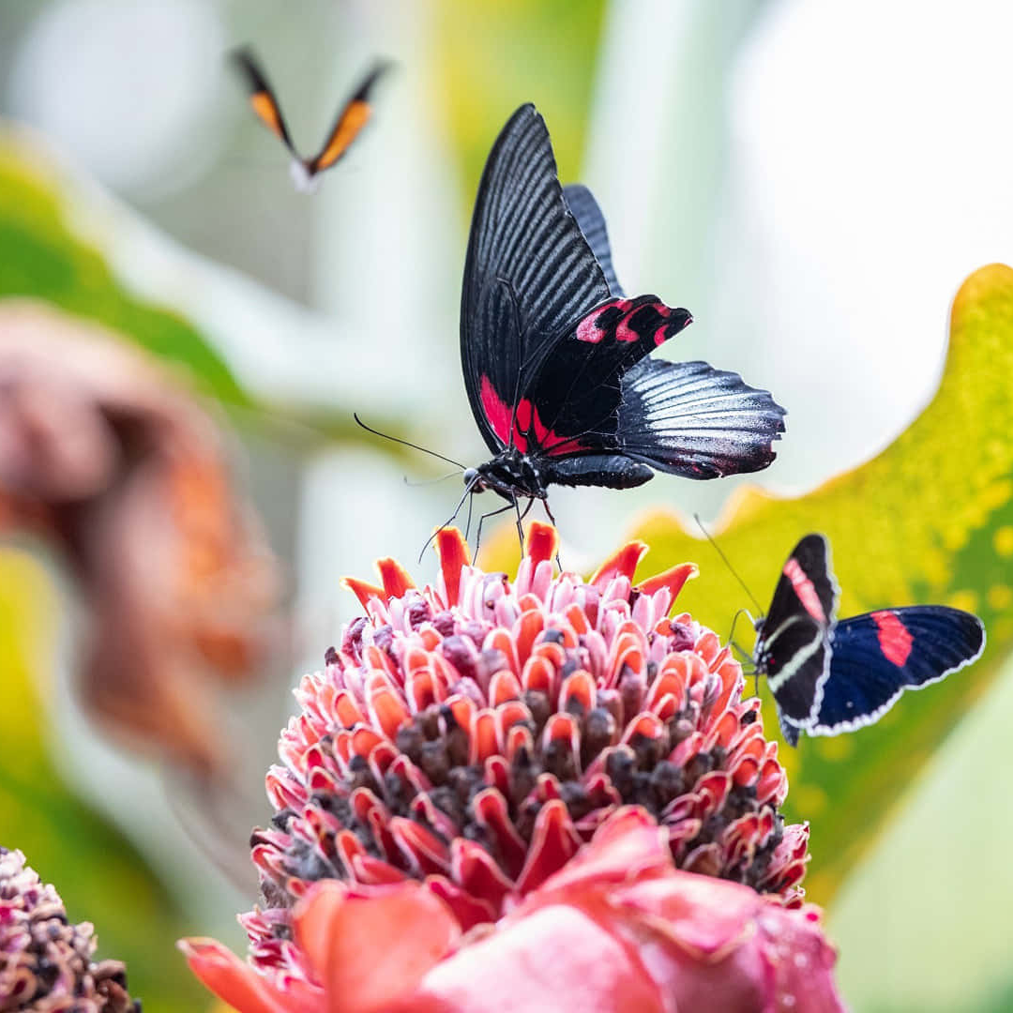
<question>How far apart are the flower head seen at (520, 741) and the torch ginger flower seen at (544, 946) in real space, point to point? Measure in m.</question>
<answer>0.040 m</answer>
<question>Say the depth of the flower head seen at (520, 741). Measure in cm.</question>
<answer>29.9 cm</answer>
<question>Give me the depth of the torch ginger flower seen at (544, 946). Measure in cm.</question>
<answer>27.2 cm</answer>
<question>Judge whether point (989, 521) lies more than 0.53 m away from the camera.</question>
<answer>No</answer>
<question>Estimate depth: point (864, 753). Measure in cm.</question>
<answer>38.2 cm</answer>
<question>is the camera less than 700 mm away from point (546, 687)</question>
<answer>Yes</answer>
